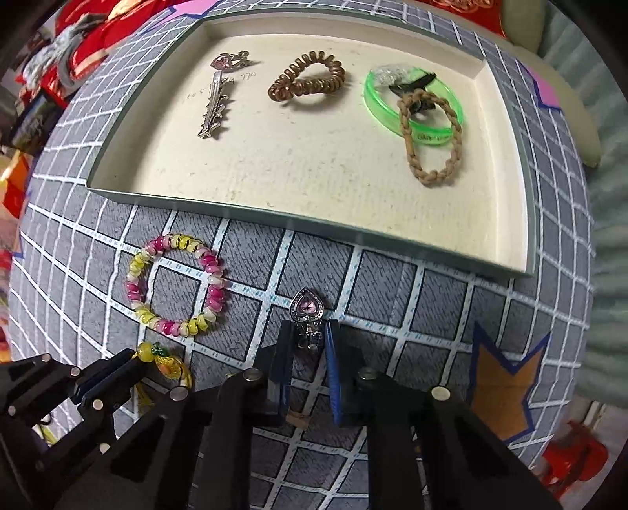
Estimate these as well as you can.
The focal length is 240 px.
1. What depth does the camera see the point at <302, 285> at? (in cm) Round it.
Maybe 13 cm.
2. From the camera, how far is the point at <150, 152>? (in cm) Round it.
Depth: 14 cm.
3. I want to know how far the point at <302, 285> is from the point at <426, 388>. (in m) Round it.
0.10 m
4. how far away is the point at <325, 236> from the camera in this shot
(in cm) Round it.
Close to 13 cm.
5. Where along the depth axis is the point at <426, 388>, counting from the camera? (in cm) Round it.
Looks like 12 cm.
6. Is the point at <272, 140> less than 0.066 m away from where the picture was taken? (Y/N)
N.
